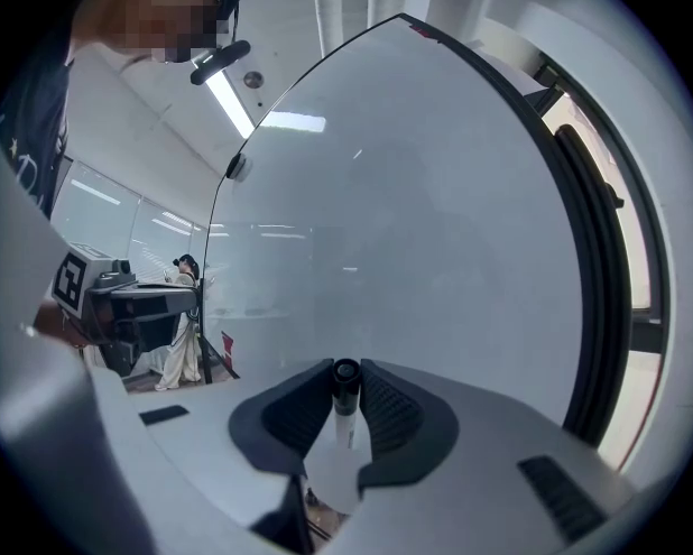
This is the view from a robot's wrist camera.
The board @ x=434, y=214 sits 12.0cm from the camera.
The spot at pixel x=331, y=200 sits 19.2cm from the camera.
The spot at pixel x=430, y=242 sits 12.1cm from the camera.
The white marker @ x=345, y=408 sits 10.4cm from the camera.
The spot at pixel x=363, y=200 sits 16.3cm from the camera.
The spot at pixel x=238, y=199 sits 46.2cm from the camera.
Straight-line distance, the white marker @ x=345, y=408 to the spot at pixel x=388, y=192: 18.4cm.
